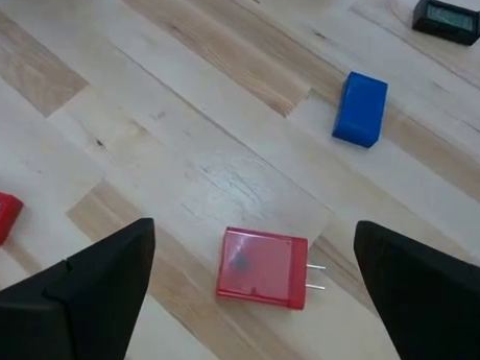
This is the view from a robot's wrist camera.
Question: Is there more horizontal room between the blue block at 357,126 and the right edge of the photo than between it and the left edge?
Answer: No.

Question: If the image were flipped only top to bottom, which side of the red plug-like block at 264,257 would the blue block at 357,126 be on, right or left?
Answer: Right.

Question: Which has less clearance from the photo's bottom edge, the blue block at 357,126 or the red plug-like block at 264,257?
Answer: The red plug-like block.

